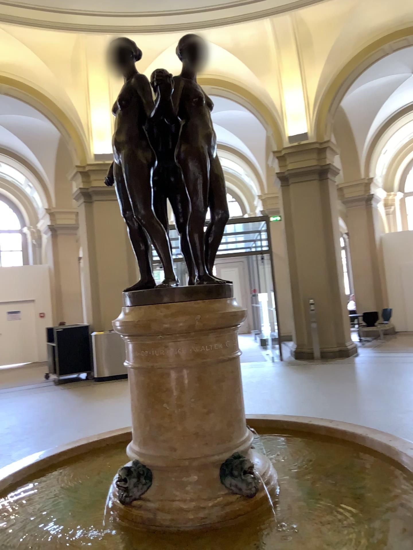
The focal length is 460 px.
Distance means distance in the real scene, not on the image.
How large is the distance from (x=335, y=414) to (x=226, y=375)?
106cm

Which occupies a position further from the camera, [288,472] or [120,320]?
[288,472]

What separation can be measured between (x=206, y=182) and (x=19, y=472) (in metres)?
1.56

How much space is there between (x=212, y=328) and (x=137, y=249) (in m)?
0.42

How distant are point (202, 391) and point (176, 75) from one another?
122 cm

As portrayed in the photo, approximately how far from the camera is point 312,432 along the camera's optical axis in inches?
94.1

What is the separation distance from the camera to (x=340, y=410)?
2562 mm

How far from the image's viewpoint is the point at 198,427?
1.60 meters

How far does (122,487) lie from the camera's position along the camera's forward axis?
160 cm

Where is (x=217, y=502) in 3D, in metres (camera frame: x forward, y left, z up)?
(1.51, -0.03, -0.76)

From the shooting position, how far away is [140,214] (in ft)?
5.59

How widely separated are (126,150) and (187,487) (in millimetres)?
1218

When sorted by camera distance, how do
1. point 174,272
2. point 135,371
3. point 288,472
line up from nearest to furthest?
point 135,371 → point 174,272 → point 288,472

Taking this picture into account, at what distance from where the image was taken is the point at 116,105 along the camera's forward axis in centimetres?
174

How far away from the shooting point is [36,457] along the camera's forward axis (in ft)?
7.24

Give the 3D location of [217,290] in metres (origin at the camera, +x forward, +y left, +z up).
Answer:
(1.68, -0.04, -0.06)

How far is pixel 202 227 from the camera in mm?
1749

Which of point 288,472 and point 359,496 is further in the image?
point 288,472

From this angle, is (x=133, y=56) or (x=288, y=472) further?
(x=288, y=472)

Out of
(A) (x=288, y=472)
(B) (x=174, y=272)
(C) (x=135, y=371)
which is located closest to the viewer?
(C) (x=135, y=371)

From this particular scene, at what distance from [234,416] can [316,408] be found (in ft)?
3.78

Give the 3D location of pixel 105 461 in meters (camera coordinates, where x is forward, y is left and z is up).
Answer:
(2.37, 0.53, -0.98)

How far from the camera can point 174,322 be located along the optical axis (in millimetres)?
1592
